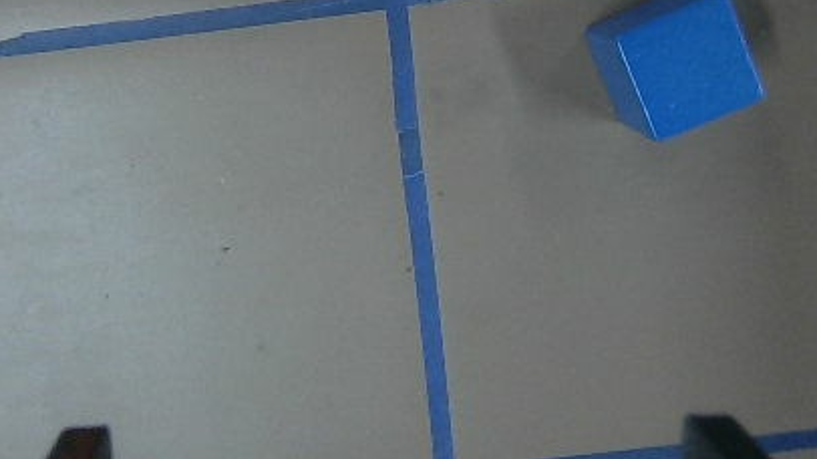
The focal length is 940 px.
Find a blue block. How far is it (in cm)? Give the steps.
Location: (673, 59)
Edge pixels: (650, 0), (700, 123)
Size in the image = √((700 − 650)² + (123 − 0)²) = 133 px
Physical size ≈ 5.8 cm
Depth = focal length × physical size / size in the image = 940 × 5.8 / 133 = 41.0 cm
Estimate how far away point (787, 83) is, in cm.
43.4
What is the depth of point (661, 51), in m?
0.383
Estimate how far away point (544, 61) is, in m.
0.435
